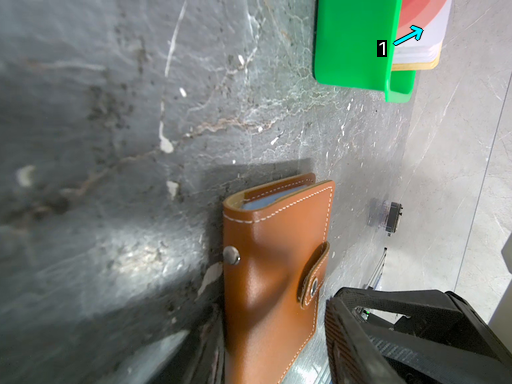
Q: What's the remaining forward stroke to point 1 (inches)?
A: Point 1: 2.4 inches.
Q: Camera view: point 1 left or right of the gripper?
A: I'm going with right.
